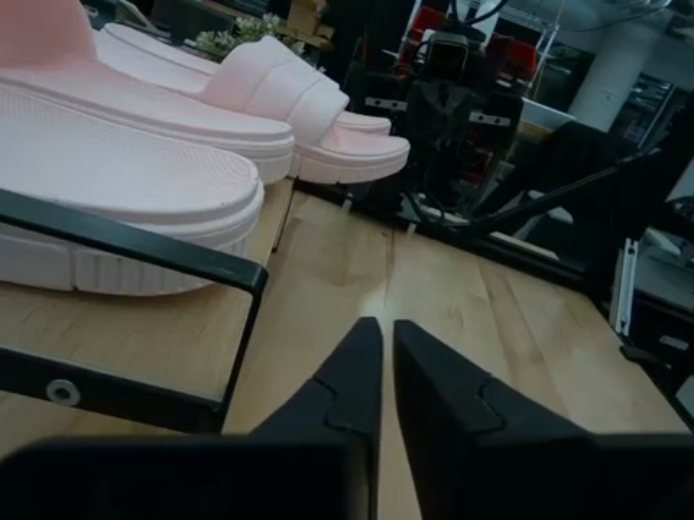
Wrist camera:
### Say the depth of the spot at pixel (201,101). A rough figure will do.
about 29 centimetres

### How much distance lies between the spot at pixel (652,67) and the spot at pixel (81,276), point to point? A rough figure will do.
about 552 centimetres

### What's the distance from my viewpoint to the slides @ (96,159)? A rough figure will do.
about 15 centimetres

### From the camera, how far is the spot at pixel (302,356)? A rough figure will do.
about 39 centimetres

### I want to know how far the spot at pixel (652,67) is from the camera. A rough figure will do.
about 441 centimetres

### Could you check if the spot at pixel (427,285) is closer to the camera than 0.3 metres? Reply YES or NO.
NO

